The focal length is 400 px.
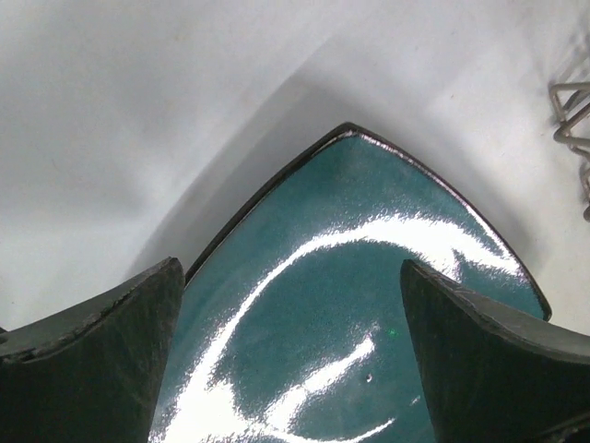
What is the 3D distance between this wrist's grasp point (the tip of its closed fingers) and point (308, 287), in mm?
40

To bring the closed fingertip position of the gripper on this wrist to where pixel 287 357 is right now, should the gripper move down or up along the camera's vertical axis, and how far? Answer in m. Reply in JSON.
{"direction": "down", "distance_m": 0.049}

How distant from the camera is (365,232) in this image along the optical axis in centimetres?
18.5

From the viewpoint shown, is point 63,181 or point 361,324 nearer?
point 63,181

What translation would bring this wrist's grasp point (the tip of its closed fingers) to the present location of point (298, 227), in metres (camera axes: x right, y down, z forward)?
(0.004, -0.015, 0.024)

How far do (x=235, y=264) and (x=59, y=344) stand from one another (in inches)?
3.76

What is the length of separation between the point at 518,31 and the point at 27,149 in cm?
22.2

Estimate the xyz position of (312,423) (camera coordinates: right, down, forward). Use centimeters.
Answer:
(0.9, 11.0, 21.5)

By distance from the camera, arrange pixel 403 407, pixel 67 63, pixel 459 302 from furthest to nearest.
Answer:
pixel 403 407 > pixel 67 63 > pixel 459 302

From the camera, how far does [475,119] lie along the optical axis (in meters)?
0.20

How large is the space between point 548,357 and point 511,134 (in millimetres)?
173

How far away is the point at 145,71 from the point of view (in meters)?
0.15

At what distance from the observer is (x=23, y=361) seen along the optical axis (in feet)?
0.21

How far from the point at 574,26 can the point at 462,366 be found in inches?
7.67

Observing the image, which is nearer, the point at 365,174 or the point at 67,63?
the point at 67,63

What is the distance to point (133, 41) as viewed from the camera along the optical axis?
14.6 cm

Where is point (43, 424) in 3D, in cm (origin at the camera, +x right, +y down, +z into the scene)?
(-4.4, 3.6, 6.9)

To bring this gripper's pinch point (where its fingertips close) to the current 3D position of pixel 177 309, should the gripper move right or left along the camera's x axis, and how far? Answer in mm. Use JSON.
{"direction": "left", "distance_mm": 40}

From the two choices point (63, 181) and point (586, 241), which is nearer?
point (63, 181)

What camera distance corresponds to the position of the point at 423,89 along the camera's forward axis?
0.607 ft

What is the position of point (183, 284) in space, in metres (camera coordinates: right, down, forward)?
(-0.044, 0.025, 0.156)

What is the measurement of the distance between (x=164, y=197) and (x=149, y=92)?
4.2 cm

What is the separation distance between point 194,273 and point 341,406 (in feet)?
0.38

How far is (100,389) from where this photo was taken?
89 millimetres

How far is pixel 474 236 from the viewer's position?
0.20m

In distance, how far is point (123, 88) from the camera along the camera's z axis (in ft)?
0.49

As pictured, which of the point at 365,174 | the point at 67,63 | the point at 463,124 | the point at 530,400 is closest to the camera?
the point at 530,400
